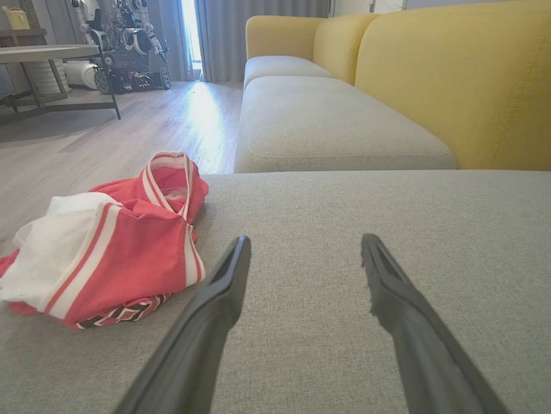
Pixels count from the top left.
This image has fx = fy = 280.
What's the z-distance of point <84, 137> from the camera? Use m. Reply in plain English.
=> Point <84, 137> sits 1.766 metres from the camera.
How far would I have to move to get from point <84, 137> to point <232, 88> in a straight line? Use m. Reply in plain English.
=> A string stretched from point <84, 137> to point <232, 88> would measure 1.790 metres.
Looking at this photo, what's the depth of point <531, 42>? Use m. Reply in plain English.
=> The image puts point <531, 42> at a depth of 0.522 metres.
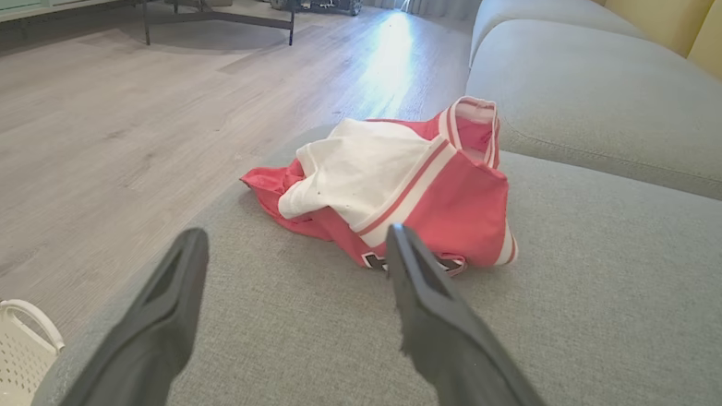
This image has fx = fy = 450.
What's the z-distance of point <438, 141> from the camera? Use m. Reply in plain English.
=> Point <438, 141> sits 0.310 metres from the camera.
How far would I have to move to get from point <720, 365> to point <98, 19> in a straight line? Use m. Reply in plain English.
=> A string stretched from point <720, 365> to point <98, 19> would measure 2.772 metres.
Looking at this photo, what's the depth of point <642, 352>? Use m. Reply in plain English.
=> The image puts point <642, 352> at a depth of 0.288 metres.
